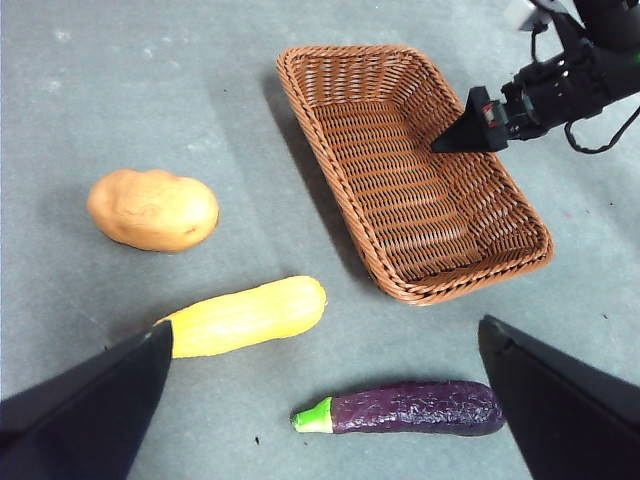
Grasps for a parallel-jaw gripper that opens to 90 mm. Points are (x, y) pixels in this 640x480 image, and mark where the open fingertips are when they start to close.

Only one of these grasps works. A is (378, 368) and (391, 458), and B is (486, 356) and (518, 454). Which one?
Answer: A

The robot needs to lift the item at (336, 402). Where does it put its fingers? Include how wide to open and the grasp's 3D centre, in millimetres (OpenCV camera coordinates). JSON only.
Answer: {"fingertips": [[389, 374], [400, 450]], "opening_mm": 57, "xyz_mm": [53, 133, 355]}

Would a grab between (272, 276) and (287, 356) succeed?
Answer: Yes

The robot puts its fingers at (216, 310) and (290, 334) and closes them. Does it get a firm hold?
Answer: No

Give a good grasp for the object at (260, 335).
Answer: [[241, 288], [266, 359]]

